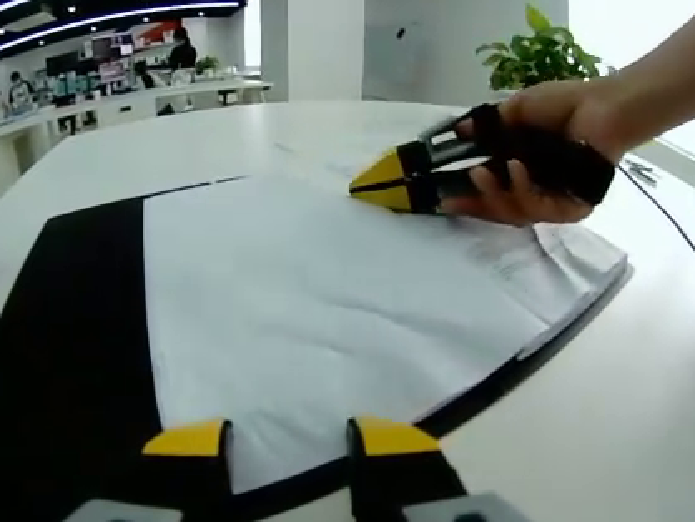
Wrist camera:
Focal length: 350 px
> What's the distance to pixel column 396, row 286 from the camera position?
Measured from the camera, pixel column 396, row 286 is 0.19 m away.
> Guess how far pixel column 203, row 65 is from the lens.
Relative to the camera, pixel column 203, row 65 sits at a depth of 4.29 m.
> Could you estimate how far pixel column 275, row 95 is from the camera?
In camera coordinates, pixel column 275, row 95 has a depth of 2.71 m.
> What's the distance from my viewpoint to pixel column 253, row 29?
In this image, the depth of pixel column 253, row 29 is roughly 5.21 m.
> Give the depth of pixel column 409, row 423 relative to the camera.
The depth of pixel column 409, row 423 is 0.13 m.
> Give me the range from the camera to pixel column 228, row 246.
Pixel column 228, row 246 is at a depth of 0.23 m.
